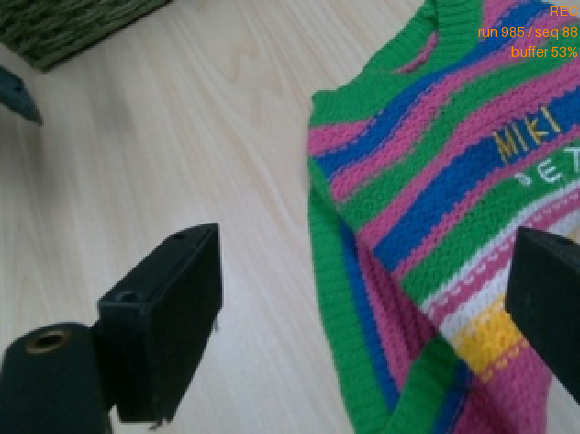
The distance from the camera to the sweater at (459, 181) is 158 mm.
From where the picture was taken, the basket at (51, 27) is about 298 mm away.
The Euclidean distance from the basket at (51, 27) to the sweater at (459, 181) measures 304 mm.
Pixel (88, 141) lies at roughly 281 mm from the camera.
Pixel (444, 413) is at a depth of 149 mm.
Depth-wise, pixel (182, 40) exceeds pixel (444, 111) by 117 mm.
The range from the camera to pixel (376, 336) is 174 mm.
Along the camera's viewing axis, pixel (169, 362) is 71 mm out.
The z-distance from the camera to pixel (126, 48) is 307 mm.
